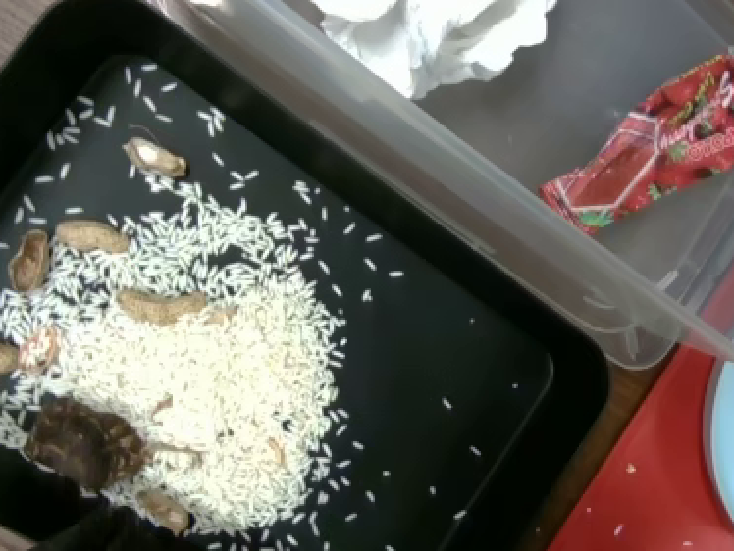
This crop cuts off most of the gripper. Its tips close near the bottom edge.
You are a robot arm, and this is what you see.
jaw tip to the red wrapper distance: 284 mm
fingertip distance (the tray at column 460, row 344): 218 mm
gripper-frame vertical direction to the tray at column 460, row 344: down
